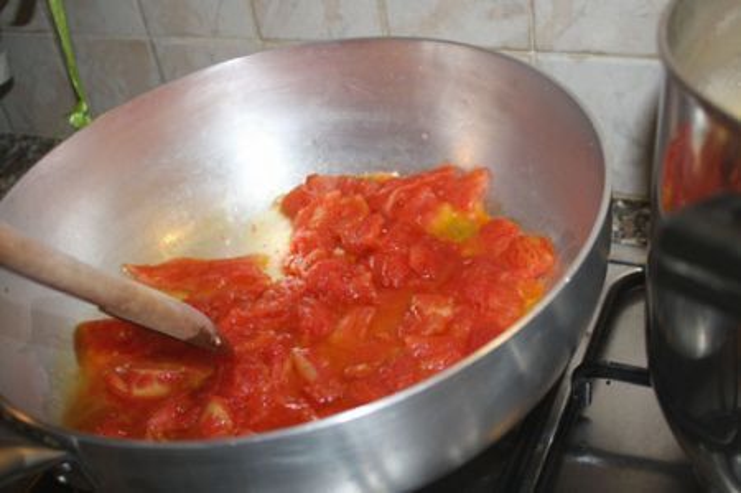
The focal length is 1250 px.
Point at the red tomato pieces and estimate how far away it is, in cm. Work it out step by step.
Pixel: (321, 314)
Opposite edges: (68, 413), (542, 238)
Apparent size = √((542 - 68)² + (413 - 238)²) = 505 px
Physical size ≈ 22.0 cm
Distance from the camera = focal length × physical size / apparent size = 1250 × 22.0 / 505 = 54.5 cm
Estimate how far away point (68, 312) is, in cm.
57.0
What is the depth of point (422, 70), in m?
0.596
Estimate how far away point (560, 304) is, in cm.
44.1
